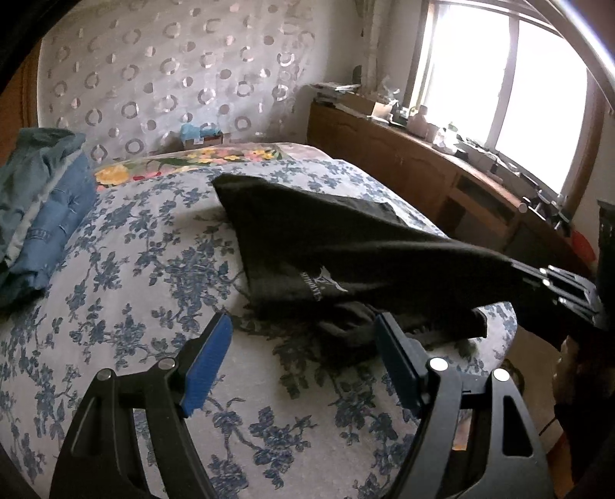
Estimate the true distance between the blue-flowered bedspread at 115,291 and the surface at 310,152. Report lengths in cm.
130.1
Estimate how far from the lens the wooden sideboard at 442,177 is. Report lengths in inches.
42.5
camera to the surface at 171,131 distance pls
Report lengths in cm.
147.3
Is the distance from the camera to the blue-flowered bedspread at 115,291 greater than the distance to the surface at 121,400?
Yes.
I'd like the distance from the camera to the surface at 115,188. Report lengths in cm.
29.8
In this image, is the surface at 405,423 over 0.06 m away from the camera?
Yes.
